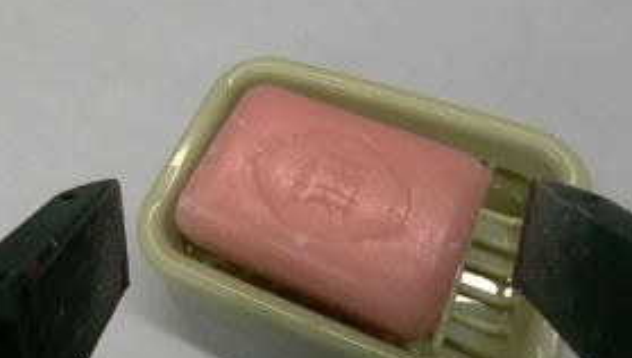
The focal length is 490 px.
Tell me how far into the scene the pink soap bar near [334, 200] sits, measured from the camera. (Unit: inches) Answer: 5.2
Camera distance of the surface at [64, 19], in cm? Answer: 23.1
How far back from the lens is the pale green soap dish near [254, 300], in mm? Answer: 133
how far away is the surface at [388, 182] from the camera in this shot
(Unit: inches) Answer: 5.3
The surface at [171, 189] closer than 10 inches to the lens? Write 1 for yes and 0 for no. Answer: 1
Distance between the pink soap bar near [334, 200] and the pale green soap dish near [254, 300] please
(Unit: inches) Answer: 1.4
